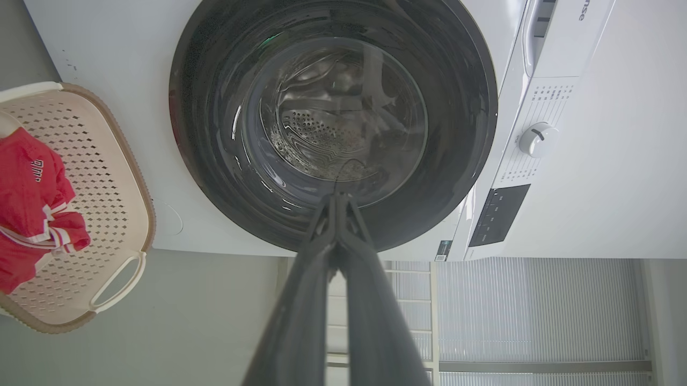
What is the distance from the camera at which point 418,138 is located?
0.441 m

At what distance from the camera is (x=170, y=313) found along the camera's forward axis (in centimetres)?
74.9

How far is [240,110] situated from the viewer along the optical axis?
0.438 meters

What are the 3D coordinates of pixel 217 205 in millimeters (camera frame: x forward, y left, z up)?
(487, 230, -35)

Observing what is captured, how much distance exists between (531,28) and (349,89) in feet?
0.880

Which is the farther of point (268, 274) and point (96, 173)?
point (268, 274)

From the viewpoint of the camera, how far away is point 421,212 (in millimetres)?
477

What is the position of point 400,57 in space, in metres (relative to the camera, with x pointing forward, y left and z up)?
(0.370, -0.084, 0.184)

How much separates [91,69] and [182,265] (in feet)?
1.964

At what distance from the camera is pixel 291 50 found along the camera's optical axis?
1.287ft

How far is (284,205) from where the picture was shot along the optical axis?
51.6 centimetres

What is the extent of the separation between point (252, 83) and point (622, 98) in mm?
618

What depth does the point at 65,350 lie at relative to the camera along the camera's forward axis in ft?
1.494

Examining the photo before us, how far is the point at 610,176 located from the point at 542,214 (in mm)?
144

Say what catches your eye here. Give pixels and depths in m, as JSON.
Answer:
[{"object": "white dial", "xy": [536, 139], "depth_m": 0.427}]

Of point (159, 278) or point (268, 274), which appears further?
point (268, 274)

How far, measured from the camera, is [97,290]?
1.277 ft

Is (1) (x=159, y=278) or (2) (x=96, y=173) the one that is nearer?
(2) (x=96, y=173)
